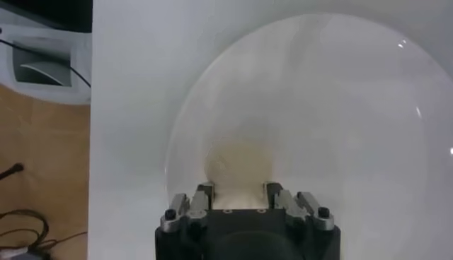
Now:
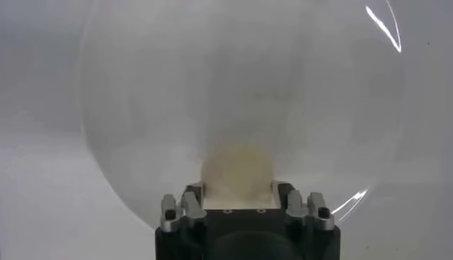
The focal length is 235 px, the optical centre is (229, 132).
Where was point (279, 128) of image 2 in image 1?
[343, 203]
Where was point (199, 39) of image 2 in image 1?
[268, 125]
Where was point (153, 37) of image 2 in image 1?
[228, 126]
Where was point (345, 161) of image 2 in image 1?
[411, 235]
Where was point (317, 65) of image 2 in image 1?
[379, 143]
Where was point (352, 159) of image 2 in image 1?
[418, 233]
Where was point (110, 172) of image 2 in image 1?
hidden
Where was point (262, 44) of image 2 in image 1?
[327, 126]
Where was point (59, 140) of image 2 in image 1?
[142, 217]
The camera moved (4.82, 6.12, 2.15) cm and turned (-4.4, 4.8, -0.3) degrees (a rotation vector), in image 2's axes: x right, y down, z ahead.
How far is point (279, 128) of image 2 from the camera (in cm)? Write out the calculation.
In image 1: (343, 203)
Lens distortion: small
Corrected for the turn = (343, 203) rotated by (4.4, -4.8, 0.3) degrees = (317, 182)
Disparity in y = 182 - 128 = 54 px
Pixels from centre = 182 - 132 = 50 px
Depth = (focal length * move down - pixels from centre * move ahead) / disparity = (235 * 6.12 - 50 * 2.15) / 54 = (1438.2 - 107.5) / 54 = 1330.7 / 54 = 24.6 cm
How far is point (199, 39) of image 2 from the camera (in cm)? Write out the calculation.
In image 1: (268, 125)
Lens distortion: small
Corrected for the turn = (268, 125) rotated by (4.4, -4.8, 0.3) degrees = (248, 107)
Disparity in y = 107 - 39 = 68 px
Pixels from centre = 107 - 132 = -25 px
Depth = (focal length * move down - pixels from centre * move ahead) / disparity = (235 * 6.12 - (-25) * 2.15) / 68 = (1438.2 - (-53.75)) / 68 = 1491.95 / 68 = 21.9 cm
